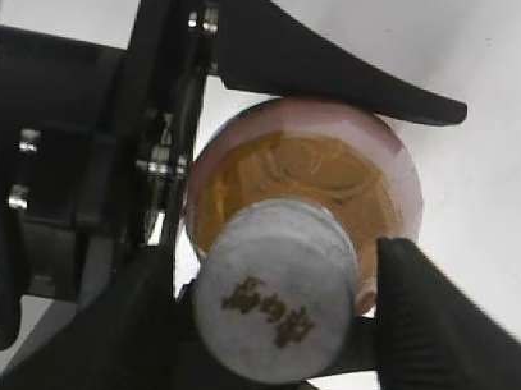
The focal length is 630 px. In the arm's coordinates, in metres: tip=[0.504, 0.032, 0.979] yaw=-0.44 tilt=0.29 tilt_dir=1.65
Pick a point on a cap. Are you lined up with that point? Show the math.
Cap: pixel (274, 311)
Spot straight below the gripper: (277, 289)
Gap right in the picture ≈ 0.001 m
Gap up in the picture ≈ 0.003 m
Picture right, in the arm's axes = (cos(yaw), sin(yaw)) = (cos(-0.44), sin(-0.44)) = (0.905, -0.426)
Picture up, in the arm's axes = (-sin(yaw), cos(yaw)) = (0.426, 0.905)
Move = gap right × picture right + gap up × picture up = 0.001 × (0.905, -0.426) + 0.003 × (0.426, 0.905) = (0.002, 0.002) m
Goal = tip + move = (0.504, 0.032) + (0.002, 0.002) = (0.506, 0.034) m
Distance to move = √(0.002² + 0.002²) = 0.003 m
Lined up (within 0.02 m)? 0.003 < 0.02, so yes
